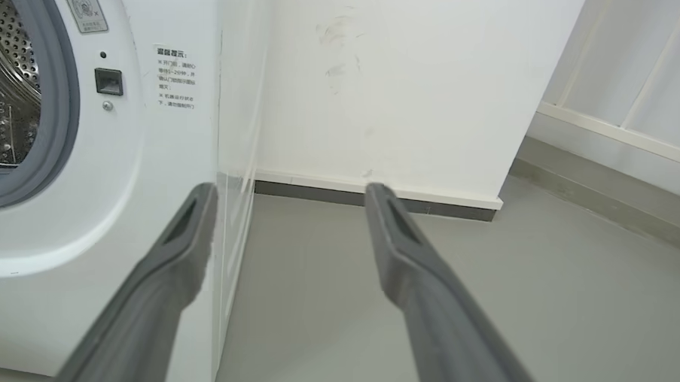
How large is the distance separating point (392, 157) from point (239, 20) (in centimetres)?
72.9

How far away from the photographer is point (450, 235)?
1.048 metres

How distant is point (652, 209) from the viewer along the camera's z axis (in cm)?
126.2

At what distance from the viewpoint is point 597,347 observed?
2.661 feet

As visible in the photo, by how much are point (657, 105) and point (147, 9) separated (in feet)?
5.374

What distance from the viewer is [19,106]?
2.027 feet

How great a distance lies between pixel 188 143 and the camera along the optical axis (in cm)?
30.9

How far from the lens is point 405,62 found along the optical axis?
2.948ft

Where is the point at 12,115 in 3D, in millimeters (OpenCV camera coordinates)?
(-614, -141, 603)

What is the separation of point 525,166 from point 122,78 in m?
1.409

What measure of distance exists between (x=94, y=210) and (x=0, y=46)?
0.561 meters

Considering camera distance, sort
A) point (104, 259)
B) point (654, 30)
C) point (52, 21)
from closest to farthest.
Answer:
1. point (52, 21)
2. point (104, 259)
3. point (654, 30)

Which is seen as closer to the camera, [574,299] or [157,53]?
[157,53]

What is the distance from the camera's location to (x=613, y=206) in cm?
127.6

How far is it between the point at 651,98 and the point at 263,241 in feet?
4.540

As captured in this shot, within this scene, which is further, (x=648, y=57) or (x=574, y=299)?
(x=648, y=57)

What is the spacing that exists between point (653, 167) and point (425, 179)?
92.5 cm

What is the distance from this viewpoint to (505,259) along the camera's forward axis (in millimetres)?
1001

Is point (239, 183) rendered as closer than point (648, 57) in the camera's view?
Yes

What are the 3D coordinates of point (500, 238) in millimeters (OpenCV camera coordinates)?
(428, 127, 1079)

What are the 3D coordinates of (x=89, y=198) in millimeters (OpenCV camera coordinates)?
(-261, 8, 354)

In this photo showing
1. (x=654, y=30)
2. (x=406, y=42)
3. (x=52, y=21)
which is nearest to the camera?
(x=52, y=21)

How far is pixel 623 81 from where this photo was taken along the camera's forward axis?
1367 millimetres
